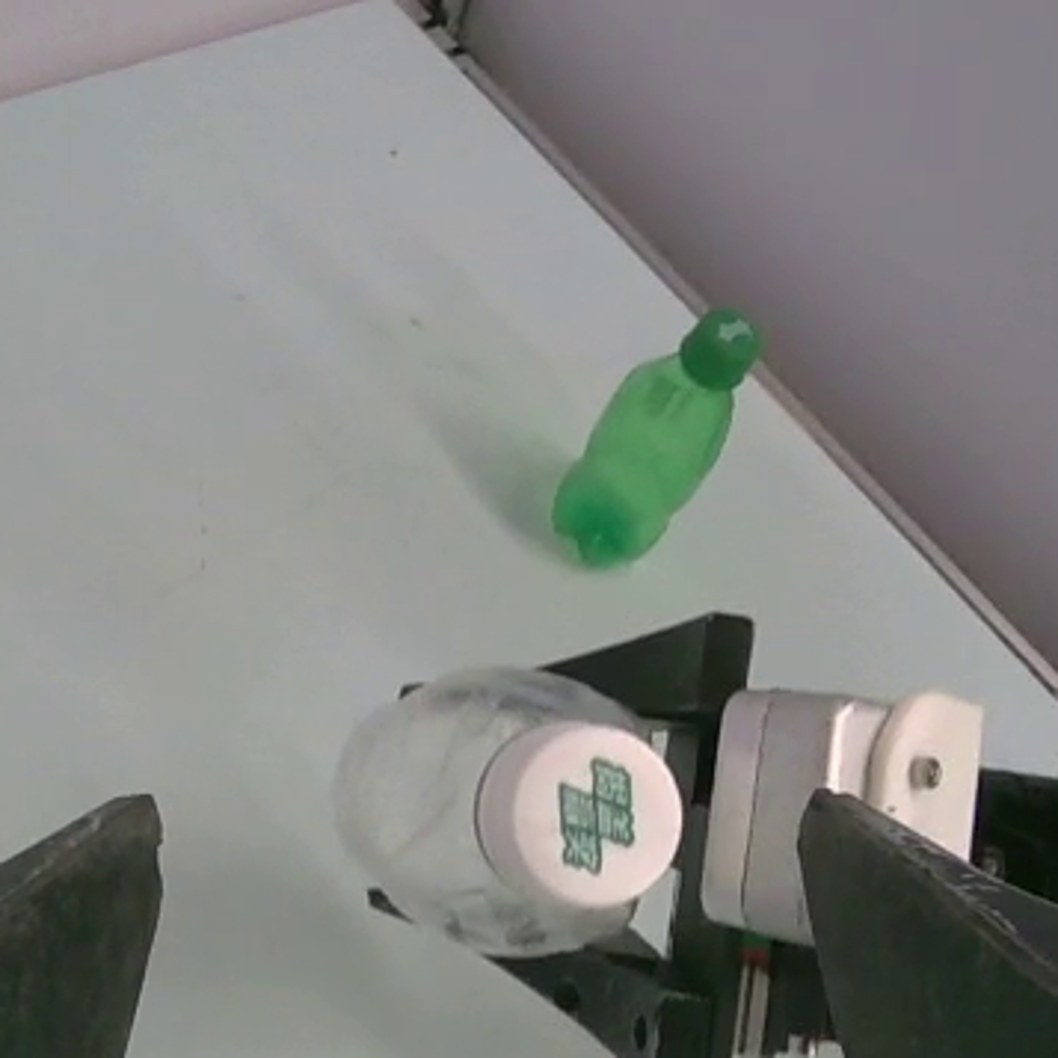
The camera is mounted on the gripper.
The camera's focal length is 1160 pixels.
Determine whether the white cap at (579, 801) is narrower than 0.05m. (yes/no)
Yes.

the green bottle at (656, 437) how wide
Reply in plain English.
Probably around 0.057m.

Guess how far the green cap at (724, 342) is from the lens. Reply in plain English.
The camera is 0.495m from the green cap at (724, 342).

